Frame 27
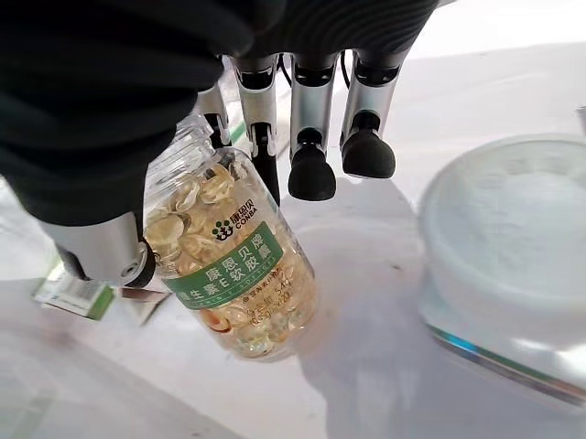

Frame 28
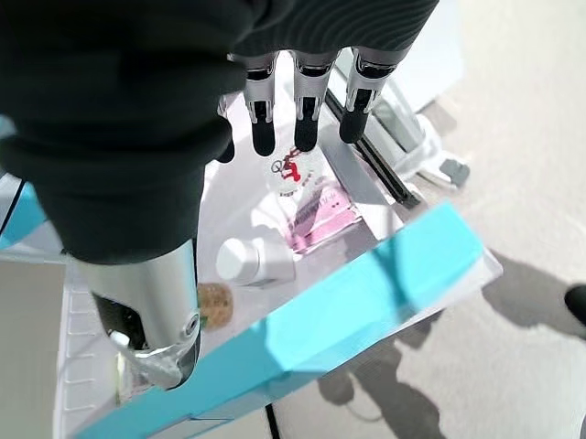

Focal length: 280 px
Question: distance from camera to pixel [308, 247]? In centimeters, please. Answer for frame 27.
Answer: 14.4 cm

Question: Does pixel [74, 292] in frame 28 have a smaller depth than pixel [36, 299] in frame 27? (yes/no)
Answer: no

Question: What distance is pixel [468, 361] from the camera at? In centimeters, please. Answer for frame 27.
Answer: 9.4 cm

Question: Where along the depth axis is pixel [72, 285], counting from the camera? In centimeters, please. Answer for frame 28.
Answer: 41.8 cm

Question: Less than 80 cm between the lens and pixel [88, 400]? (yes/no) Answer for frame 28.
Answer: yes

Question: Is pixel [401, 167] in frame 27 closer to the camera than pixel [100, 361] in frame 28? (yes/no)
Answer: yes

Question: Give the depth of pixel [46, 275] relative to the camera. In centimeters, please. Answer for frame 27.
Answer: 22.0 cm

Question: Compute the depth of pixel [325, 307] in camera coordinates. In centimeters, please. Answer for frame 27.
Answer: 12.6 cm

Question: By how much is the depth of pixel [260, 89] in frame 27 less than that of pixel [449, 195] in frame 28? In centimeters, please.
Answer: 59.2 cm

